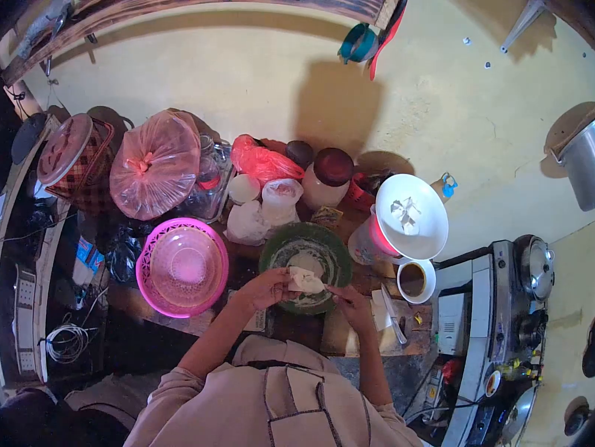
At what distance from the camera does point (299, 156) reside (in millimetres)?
670

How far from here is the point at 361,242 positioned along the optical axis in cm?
61.5

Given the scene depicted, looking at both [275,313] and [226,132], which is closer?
[275,313]

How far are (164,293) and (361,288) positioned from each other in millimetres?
565

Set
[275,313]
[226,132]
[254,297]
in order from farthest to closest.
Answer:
[226,132] → [275,313] → [254,297]

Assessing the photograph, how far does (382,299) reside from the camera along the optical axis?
2.069ft

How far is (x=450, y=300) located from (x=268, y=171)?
1563mm

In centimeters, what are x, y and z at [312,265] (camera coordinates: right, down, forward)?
(4.4, 12.3, 66.9)

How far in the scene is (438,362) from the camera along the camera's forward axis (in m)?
1.258

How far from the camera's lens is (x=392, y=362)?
4.255 feet

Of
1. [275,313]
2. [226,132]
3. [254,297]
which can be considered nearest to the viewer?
[254,297]

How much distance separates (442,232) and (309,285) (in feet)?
1.040

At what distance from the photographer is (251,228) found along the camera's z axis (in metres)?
0.563

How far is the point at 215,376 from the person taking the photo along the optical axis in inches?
10.62

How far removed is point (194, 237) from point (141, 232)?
15.7 centimetres

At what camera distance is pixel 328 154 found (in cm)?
57.1

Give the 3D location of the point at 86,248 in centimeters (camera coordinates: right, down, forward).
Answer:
(-115.4, 13.6, 84.0)

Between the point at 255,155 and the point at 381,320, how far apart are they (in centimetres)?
58.9

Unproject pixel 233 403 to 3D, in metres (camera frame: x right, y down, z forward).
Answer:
(-0.074, 0.208, 0.197)

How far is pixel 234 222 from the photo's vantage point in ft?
1.909

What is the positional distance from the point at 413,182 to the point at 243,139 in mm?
480

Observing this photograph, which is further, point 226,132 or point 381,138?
point 226,132

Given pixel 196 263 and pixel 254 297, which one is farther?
pixel 196 263
